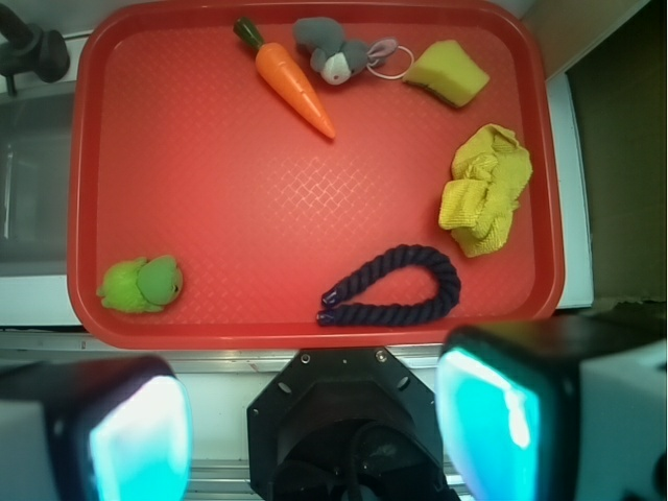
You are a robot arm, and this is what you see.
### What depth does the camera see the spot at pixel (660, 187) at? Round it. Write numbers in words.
Twenty-three centimetres.

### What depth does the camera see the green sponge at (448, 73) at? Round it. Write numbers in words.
Twenty-seven centimetres.

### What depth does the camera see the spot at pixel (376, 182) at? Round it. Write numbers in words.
Twenty-nine centimetres.

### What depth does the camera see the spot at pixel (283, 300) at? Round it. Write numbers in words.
Twenty-eight centimetres.

